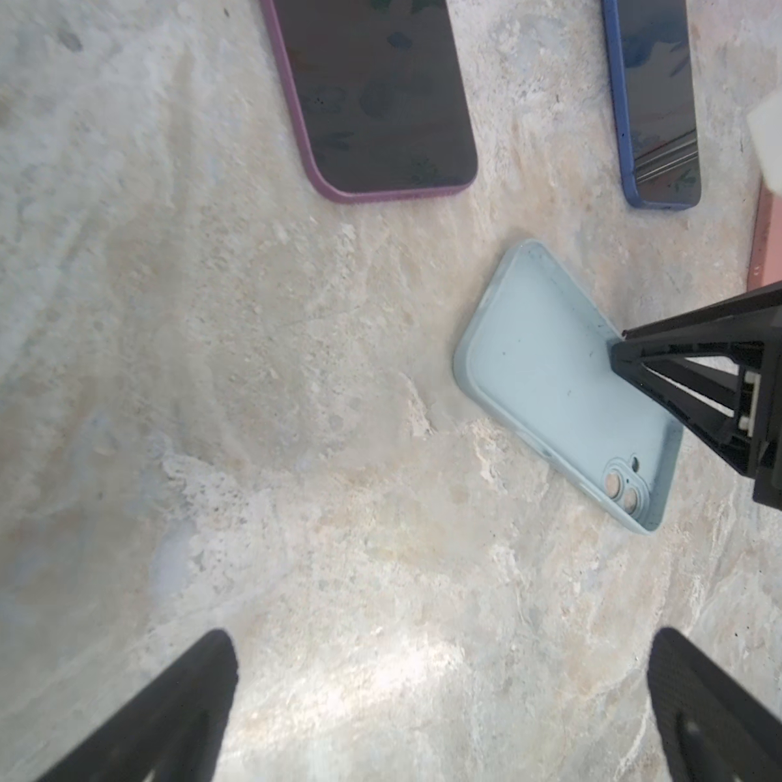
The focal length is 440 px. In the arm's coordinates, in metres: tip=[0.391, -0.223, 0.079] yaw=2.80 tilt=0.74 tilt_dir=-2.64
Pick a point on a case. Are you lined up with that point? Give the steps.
Case: at (559, 378)
Where the gripper would land if lowered straight down: (335, 570)
Error right in the image ~ 0.109 m
Error up in the image ~ 0.069 m
Image right, in the arm's axes = (cos(yaw), sin(yaw)) = (cos(2.80), sin(2.80)) = (-0.942, 0.335)
Image up, in the arm's axes = (-sin(yaw), cos(yaw)) = (-0.335, -0.942)
Move = error right * image right + error up * image up = 0.109 * (-0.942, 0.335) + 0.069 * (-0.335, -0.942) = (-0.126, -0.028) m
New position = tip + move = (0.391, -0.223) + (-0.126, -0.028) = (0.265, -0.251) m
Distance to move = sqrt((-0.126)**2 + (-0.028)**2) = 0.129 m
Lined up (within 0.02 m)? 0.129 >= 0.02, so no
